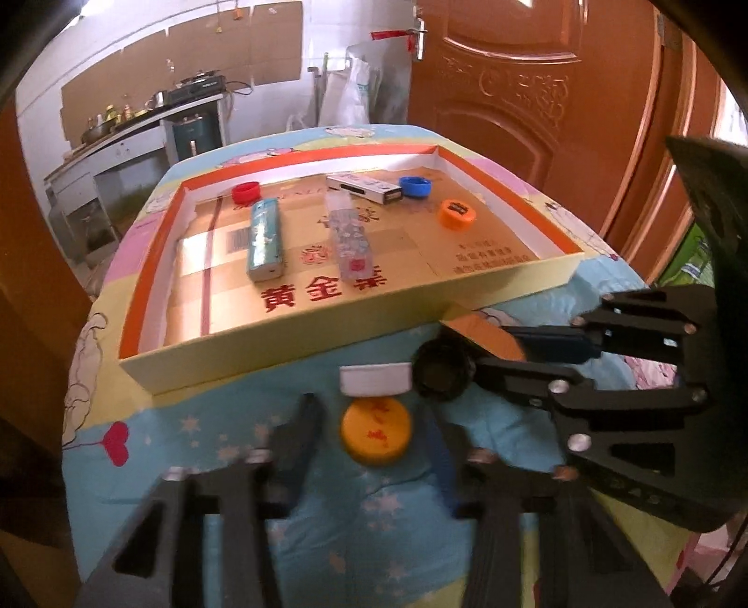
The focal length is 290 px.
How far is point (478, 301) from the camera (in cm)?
16.2
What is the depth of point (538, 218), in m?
0.202
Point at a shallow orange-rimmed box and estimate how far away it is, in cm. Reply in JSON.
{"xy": [219, 351], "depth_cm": 11.5}
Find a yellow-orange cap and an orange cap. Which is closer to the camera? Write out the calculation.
Yellow-orange cap: pixel (375, 427), depth ≈ 11.1 cm
Orange cap: pixel (456, 214), depth ≈ 21.0 cm
Compare the depths: 11.1 < 21.0
Closer to the camera: yellow-orange cap
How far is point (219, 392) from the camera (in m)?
0.125
